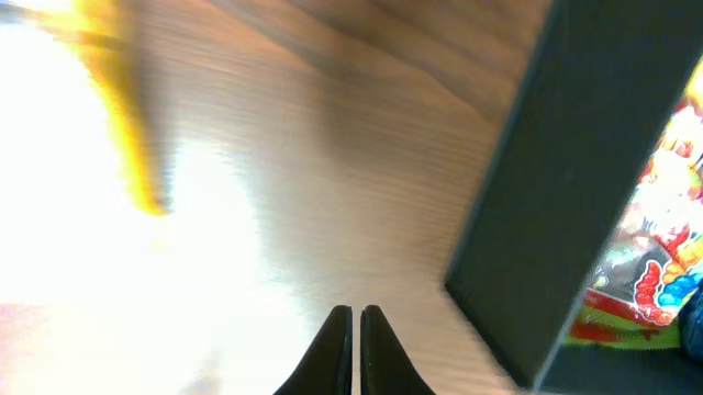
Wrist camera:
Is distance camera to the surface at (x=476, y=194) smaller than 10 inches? Yes
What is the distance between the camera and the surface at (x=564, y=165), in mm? 144 millimeters
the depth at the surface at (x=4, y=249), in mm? 171 millimeters
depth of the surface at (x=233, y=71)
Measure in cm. 16.4 centimeters
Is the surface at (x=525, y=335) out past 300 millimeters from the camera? No
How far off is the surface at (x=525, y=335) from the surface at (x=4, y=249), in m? 0.241 meters
